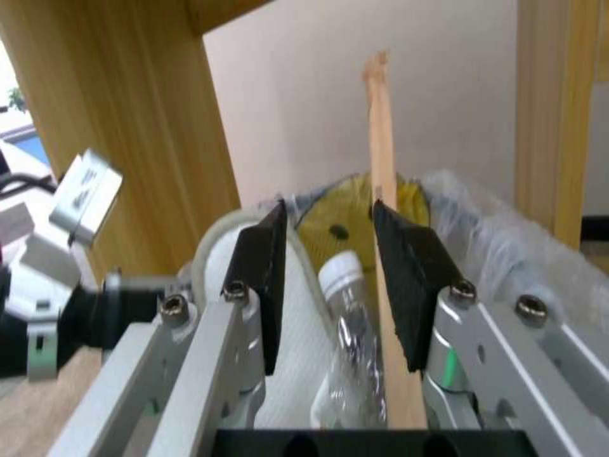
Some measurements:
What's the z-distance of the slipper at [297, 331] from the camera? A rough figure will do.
0.17m.
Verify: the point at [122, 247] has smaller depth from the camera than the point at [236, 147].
Yes.
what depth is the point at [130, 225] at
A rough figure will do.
0.56m.
